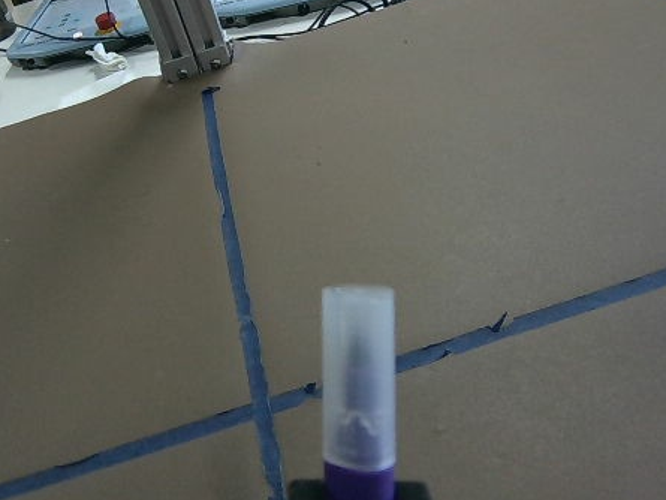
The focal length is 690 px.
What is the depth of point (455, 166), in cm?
47.5
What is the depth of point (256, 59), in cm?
66.7
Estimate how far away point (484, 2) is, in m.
0.651
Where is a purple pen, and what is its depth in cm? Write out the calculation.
Pixel: (355, 312)
Opposite edges: (324, 399), (394, 399)
Size in pixels = 394 - 324 = 70 px
Physical size ~ 1.4 cm
Distance = focal length * physical size / size in pixels = 690 * 1.4 / 70 = 13.8 cm
